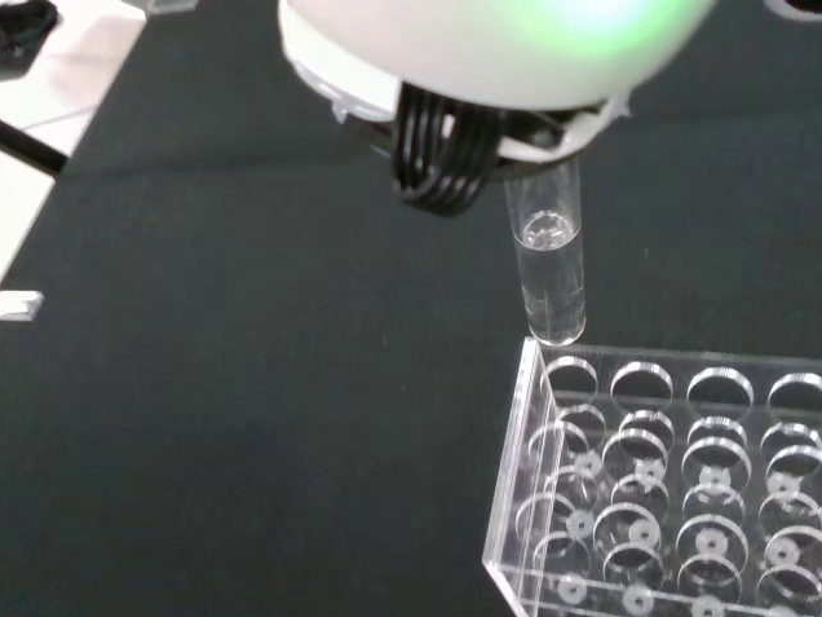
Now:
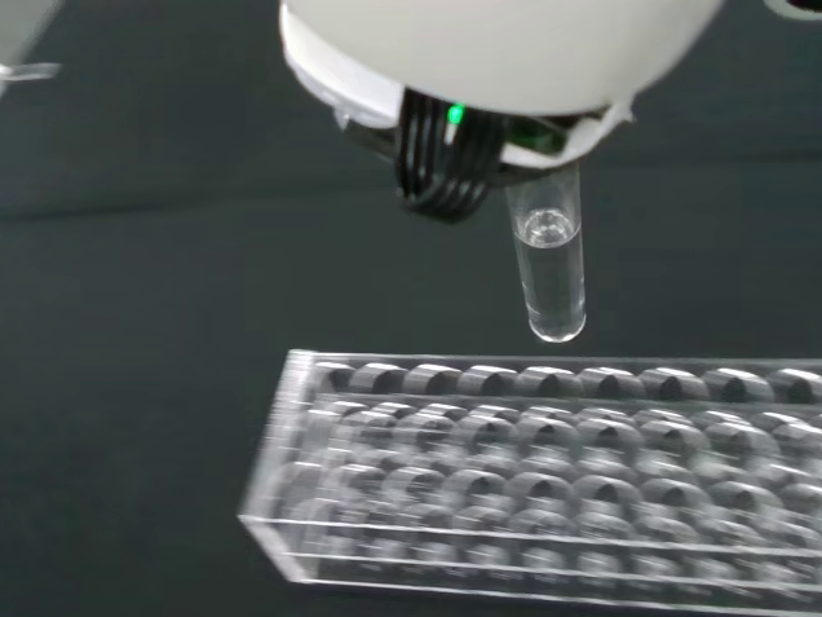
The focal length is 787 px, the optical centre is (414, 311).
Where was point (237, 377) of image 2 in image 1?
[429, 359]
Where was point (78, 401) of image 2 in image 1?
[253, 379]
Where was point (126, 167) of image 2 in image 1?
[295, 111]
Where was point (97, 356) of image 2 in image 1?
[272, 327]
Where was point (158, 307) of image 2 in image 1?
[336, 272]
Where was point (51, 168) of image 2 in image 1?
[215, 113]
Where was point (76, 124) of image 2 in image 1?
[241, 64]
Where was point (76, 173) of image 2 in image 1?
[243, 119]
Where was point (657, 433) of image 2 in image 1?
out of view
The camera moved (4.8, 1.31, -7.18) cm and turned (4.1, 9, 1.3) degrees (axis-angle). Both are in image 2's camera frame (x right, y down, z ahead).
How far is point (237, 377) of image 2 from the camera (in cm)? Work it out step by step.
In image 1: (429, 359)
Lens distortion: small
Corrected for the turn = (429, 359) rotated by (-4.1, -9, -1.3) degrees = (306, 418)
Disparity in x = 306 − 237 = 69 px
Pixels from centre = 306 − 414 = -108 px
Depth = (focal length × move right − pixels from centre × move ahead) ÷ disparity = (787 × 4.8 − (-108) × (-7.18)) ÷ 69 = (3777.6 − 775.44) ÷ 69 = 3002.16 ÷ 69 = 43.5 cm
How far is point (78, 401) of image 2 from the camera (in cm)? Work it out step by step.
In image 1: (253, 379)
Lens distortion: small
Corrected for the turn = (253, 379) rotated by (-4.1, -9, -1.3) degrees = (119, 446)
Disparity in y = 446 − 401 = 45 px
Pixels from centre = 446 − 311 = 135 px
Depth = (focal length × move down − pixels from centre × move ahead) ÷ disparity = (787 × 1.31 − 135 × (-7.18)) ÷ 45 = (1030.97 − (-969.3)) ÷ 45 = 2000.27 ÷ 45 = 44.5 cm
